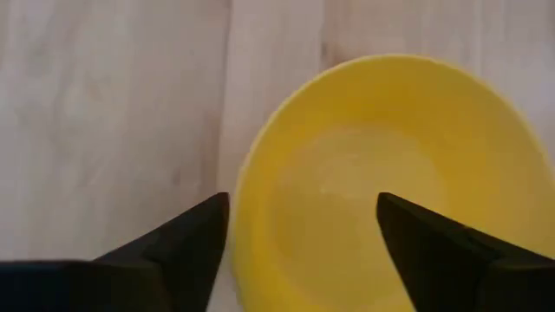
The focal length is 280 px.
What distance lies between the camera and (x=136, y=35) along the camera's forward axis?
13.4cm

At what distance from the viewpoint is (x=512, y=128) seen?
0.362 ft

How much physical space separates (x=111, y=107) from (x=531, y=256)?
15.6cm

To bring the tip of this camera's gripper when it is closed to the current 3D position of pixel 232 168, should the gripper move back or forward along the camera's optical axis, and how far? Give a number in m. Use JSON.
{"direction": "forward", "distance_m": 0.027}

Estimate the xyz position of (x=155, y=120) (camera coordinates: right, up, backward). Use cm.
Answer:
(-5.9, 1.8, -13.2)

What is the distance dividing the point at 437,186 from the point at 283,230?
0.078 m

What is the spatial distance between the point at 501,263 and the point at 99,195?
143mm

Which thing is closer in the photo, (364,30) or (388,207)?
(388,207)

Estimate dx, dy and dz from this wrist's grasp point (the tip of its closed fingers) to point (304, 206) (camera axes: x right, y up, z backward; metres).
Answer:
(0.002, -0.003, -0.021)

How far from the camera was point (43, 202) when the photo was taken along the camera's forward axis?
0.120 m

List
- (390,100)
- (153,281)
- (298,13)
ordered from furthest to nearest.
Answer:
(298,13) → (390,100) → (153,281)

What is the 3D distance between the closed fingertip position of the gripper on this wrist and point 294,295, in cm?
4.5

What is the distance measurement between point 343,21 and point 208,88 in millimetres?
85

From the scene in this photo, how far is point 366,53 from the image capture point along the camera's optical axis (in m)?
0.157

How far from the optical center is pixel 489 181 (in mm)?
122

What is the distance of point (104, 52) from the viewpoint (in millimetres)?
131

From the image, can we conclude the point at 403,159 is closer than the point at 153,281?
No

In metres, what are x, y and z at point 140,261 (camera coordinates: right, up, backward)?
(-0.029, -0.021, -0.057)

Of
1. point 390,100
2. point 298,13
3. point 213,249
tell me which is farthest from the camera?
point 298,13

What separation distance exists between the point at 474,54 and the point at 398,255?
14.9 cm

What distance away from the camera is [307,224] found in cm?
13.2

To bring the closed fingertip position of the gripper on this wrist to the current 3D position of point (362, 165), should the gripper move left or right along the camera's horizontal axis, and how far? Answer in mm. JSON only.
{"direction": "right", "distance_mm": 30}

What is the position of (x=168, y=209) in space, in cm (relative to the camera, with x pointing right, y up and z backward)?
(-5.1, -2.4, -12.9)

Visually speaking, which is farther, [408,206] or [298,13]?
[298,13]

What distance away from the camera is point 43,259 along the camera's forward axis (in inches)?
4.65

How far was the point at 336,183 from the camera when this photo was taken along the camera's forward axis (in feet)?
0.443

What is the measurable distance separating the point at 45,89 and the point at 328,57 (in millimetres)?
136
